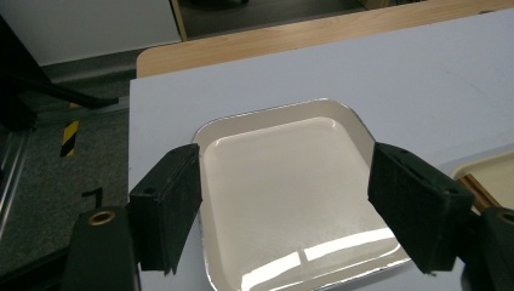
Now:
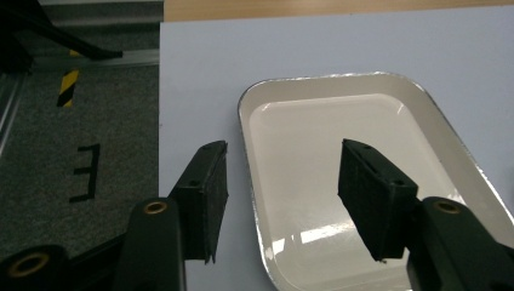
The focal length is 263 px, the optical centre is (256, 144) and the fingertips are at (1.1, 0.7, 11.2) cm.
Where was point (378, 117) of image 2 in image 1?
[317, 137]
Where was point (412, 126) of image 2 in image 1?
[347, 142]
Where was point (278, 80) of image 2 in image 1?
[224, 119]
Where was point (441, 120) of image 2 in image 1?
[367, 134]
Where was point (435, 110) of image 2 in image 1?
[362, 126]
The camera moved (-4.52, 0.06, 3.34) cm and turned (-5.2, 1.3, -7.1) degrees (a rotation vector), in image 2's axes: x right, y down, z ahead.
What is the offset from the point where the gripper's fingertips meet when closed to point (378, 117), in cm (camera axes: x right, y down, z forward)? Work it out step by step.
Same point in image 1: (317, 137)
Lens distortion: small
Without the rotation = (317, 137) rotated by (5.2, -1.3, 7.1) degrees = (313, 120)
Shift in x = 313 - 378 = -65 px
Pixels from centre = 313 - 256 = 57 px
Depth = (focal length · move right - pixels from centre · move ahead) / shift = (263 · (-4.52) - 57 · 3.34) / (-65) = (-1188.76 - 190.38) / (-65) = -1379.14 / (-65) = 21.2 cm
Right of the camera = (x - centre x) · depth / focal length = (378 - 256) · 21.2 / 263 = 9.8 cm
Down from the camera = (y - centre y) · depth / focal length = (117 - 144) · 21.2 / 263 = -2.2 cm
Offset = (right, down, depth) - fingertips = (9.8, -2.2, 21.2) - (1.1, 0.7, 11.2) = (8.7, -2.9, 10.0) cm
If I closed now, would that point be between the fingertips? no
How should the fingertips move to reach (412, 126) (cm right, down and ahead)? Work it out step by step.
Same point in image 1: (347, 142)
Lens distortion: small
Without the rotation = (347, 142) rotated by (5.2, -1.3, 7.1) degrees = (342, 129)
Shift in x = 342 - 412 = -70 px
Pixels from centre = 342 - 256 = 86 px
Depth = (focal length · move right - pixels from centre · move ahead) / shift = (263 · (-4.52) - 86 · 3.34) / (-70) = (-1188.76 - 287.24) / (-70) = -1476 / (-70) = 21.1 cm
Right of the camera = (x - centre x) · depth / focal length = (412 - 256) · 21.1 / 263 = 12.5 cm
Down from the camera = (y - centre y) · depth / focal length = (126 - 144) · 21.1 / 263 = -1.4 cm
Offset = (right, down, depth) - fingertips = (12.5, -1.4, 21.1) - (1.1, 0.7, 11.2) = (11.4, -2.1, 9.9) cm
If I closed now, would that point be between the fingertips? no
